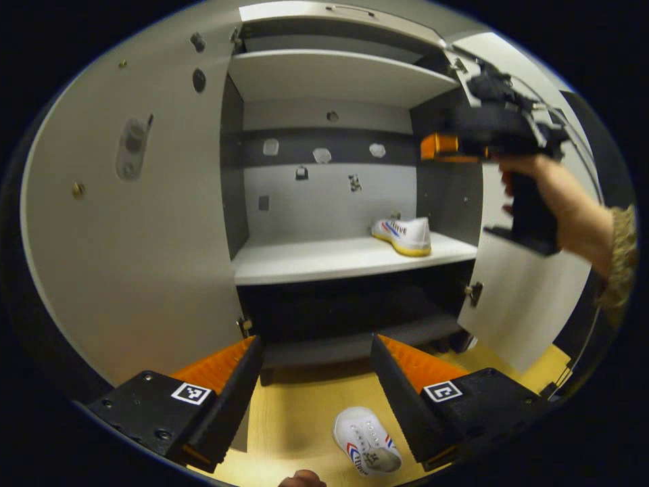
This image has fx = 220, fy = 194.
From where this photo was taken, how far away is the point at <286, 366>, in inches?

12.9 in

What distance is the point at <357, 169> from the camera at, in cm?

49.5 cm

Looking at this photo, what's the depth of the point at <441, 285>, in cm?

48.0 cm

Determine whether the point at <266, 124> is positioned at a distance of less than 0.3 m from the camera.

No

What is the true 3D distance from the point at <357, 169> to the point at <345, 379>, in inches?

22.3 in

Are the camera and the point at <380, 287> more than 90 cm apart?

No

